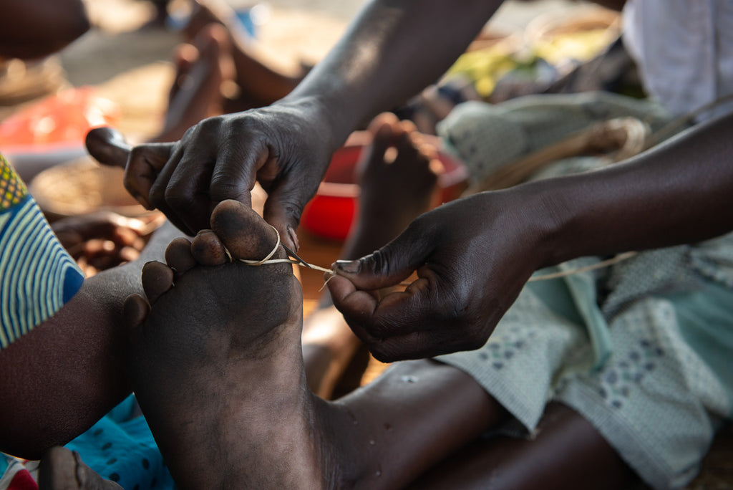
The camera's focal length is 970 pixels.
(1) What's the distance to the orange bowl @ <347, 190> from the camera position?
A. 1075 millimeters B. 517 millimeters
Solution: A
